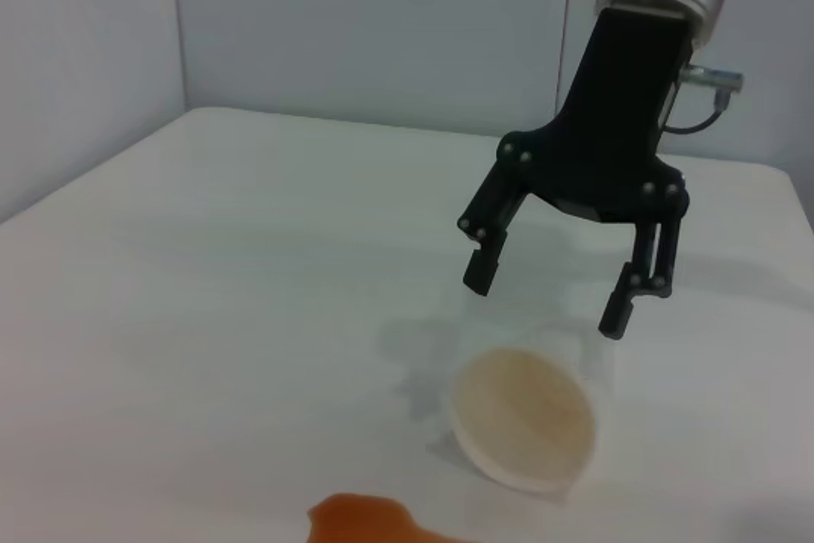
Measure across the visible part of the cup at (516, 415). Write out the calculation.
Actual span ≈ 7.7 cm
Edges: (456, 375), (587, 462)
Span in pixels = √((587 - 456)² + (462 - 375)²) = 157 px
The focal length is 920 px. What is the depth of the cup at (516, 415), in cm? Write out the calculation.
Depth = focal length × actual span / span in pixels = 920 × 7.7 / 157 = 45.1 cm
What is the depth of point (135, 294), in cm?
59.1
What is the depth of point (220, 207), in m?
0.727
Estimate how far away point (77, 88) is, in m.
0.766
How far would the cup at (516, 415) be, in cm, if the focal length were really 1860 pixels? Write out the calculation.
Depth = focal length × actual span / span in pixels = 1860 × 7.7 / 157 = 91.2 cm
